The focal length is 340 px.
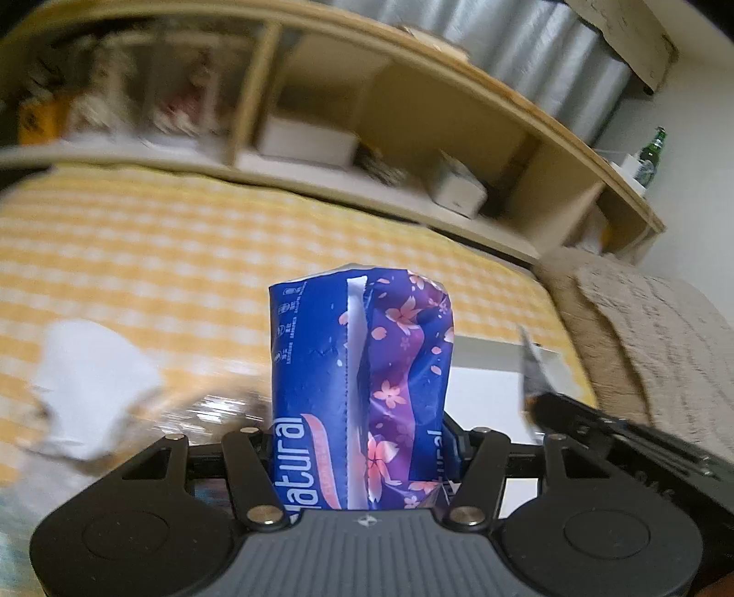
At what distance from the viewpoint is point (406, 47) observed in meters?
0.357

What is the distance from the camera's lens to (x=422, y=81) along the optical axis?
58.9 cm

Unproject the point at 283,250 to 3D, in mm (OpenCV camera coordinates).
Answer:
(-104, -106, 415)

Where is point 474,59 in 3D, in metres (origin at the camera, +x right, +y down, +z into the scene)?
(0.267, -0.676, 0.606)

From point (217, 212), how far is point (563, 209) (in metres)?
0.718

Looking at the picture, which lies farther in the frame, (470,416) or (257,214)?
(257,214)

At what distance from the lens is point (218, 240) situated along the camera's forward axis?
38.4 centimetres

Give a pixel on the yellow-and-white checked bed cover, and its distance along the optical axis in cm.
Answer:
(184, 257), 34.5 cm

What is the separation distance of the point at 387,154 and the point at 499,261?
1.157 ft

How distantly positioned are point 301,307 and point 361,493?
0.211ft

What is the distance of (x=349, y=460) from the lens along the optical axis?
0.102 meters

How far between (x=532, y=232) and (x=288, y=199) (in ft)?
1.962

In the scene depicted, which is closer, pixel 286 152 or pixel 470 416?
pixel 470 416

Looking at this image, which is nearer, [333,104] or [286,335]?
[286,335]

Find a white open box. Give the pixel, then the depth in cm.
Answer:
[496,391], 40.3 cm

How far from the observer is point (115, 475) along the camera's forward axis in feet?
0.206

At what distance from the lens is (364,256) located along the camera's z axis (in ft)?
1.556

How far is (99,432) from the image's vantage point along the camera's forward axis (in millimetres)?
175

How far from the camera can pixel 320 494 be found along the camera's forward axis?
96mm
